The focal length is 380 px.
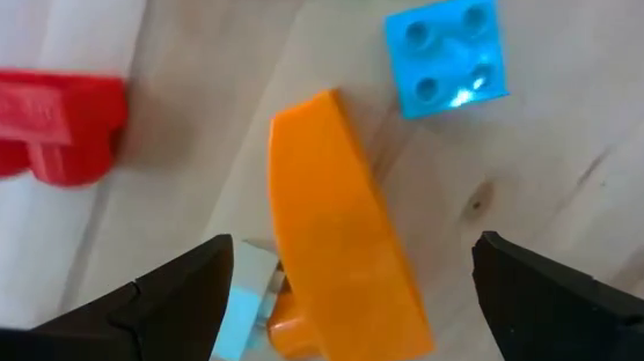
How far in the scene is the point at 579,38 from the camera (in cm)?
12.7

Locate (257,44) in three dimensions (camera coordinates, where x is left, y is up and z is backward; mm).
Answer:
(24, 50, -138)

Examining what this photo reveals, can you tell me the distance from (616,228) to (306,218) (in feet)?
0.391

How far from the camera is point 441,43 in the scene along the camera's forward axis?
11.2 centimetres

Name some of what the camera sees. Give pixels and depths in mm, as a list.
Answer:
- orange block [342,262]: 122 mm

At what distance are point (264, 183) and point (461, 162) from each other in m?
0.077

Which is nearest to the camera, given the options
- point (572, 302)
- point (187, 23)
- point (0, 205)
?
point (572, 302)

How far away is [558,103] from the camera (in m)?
0.133

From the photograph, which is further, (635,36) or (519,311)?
(635,36)

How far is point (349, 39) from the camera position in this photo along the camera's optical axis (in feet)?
0.441

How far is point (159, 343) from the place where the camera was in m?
0.066

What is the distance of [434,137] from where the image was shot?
0.460 feet

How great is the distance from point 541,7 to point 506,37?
1.4 cm

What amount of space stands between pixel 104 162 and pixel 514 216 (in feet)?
0.523

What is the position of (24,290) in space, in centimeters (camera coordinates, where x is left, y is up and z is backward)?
(14.4, -5.4, -17.7)

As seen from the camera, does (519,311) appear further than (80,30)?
No

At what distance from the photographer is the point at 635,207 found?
140 mm

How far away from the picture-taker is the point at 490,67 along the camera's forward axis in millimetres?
112
